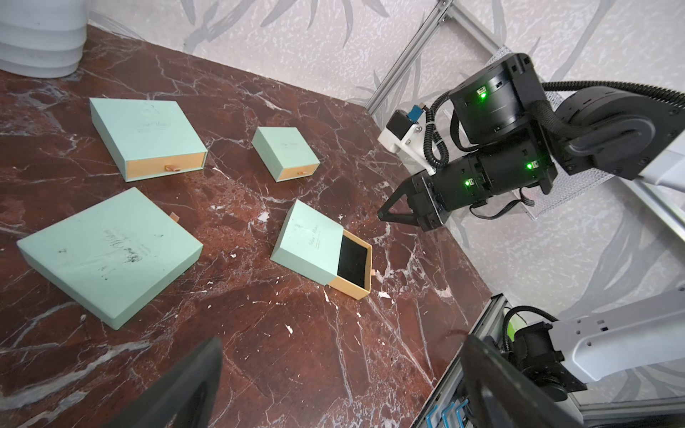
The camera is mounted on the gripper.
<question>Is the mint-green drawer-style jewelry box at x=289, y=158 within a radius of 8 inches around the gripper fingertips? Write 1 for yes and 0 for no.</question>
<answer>0</answer>
